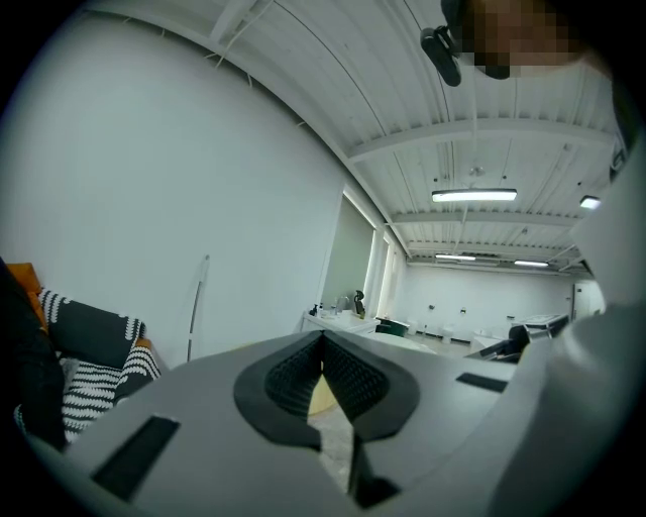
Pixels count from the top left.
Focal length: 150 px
The spot at x=231, y=160 lies at roughly 0.84 meters from the camera.
The spot at x=261, y=269 lies at roughly 1.09 meters from the camera.
The spot at x=348, y=156 lies at roughly 1.54 meters from the camera.
The spot at x=333, y=275 lies at roughly 1.90 meters from the camera.
The spot at x=349, y=213 lies at roughly 2.12 meters from the camera.
The spot at x=379, y=275 lies at roughly 2.94 meters from the camera.
The spot at x=205, y=262 lies at roughly 0.80 meters from the camera.
